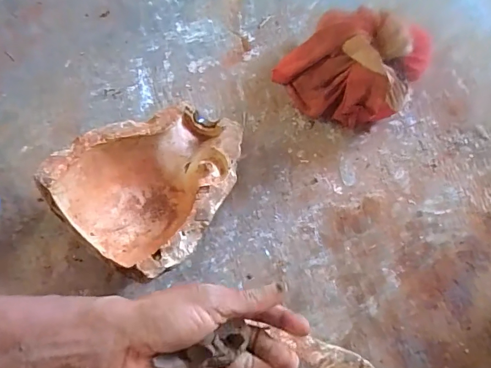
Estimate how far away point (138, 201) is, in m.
0.47
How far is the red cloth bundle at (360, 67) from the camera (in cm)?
58.6
